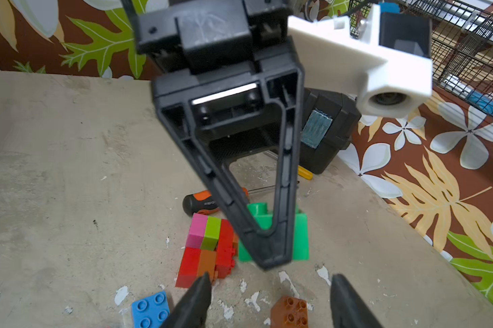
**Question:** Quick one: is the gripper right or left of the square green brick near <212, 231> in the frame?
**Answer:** Right.

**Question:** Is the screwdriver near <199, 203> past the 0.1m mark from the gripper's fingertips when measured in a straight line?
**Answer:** Yes.

